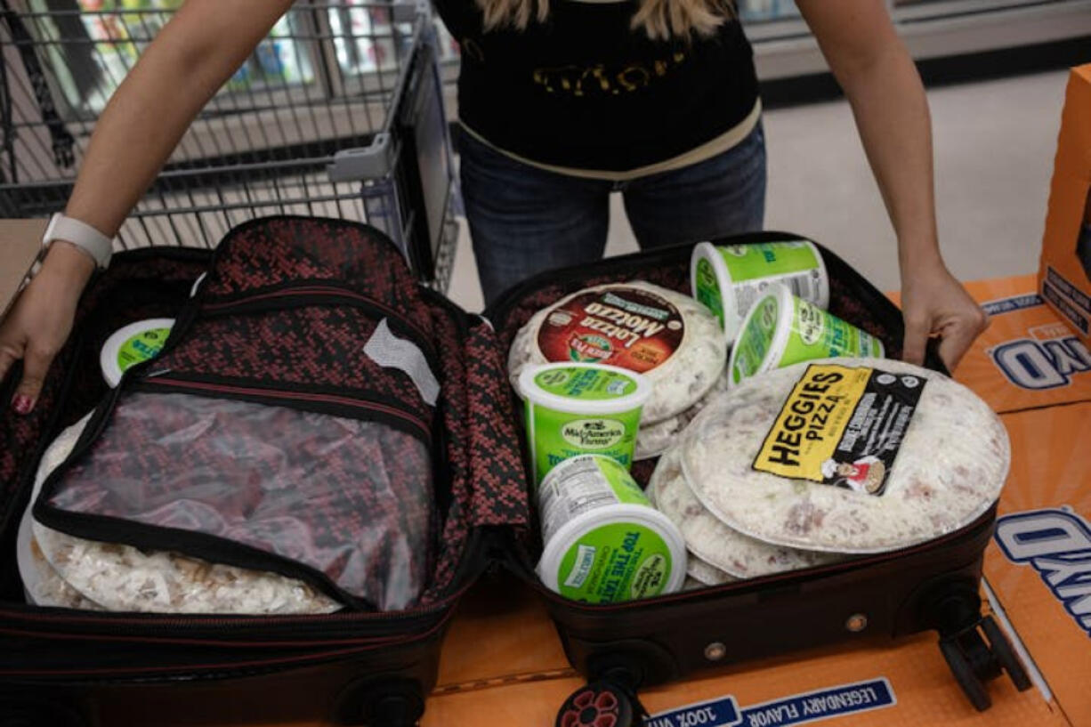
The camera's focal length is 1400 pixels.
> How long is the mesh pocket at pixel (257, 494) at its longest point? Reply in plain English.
Roughly 0.33 meters at its longest.
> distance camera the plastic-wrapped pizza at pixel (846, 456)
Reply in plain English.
It's 1.24 meters away.
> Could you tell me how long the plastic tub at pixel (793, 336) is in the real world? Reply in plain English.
Around 0.15 meters long.
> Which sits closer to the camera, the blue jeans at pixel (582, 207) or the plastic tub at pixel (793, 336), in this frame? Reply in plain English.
The plastic tub is nearer.
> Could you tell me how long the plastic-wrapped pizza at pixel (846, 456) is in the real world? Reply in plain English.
Roughly 0.29 meters at its longest.
